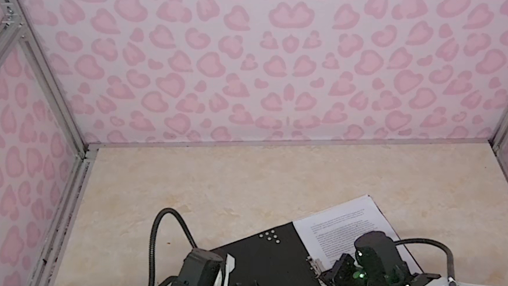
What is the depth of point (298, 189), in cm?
113.0
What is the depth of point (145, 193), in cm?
113.8
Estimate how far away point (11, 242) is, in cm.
96.5
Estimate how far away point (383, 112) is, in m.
1.197
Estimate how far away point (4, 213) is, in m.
0.943
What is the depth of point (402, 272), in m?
0.733
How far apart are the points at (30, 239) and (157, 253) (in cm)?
49.5
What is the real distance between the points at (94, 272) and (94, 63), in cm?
50.5
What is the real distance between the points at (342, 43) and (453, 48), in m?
0.272
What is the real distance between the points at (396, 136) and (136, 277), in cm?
80.6
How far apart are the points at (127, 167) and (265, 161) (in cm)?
37.8
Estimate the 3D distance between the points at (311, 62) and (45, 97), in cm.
67.3
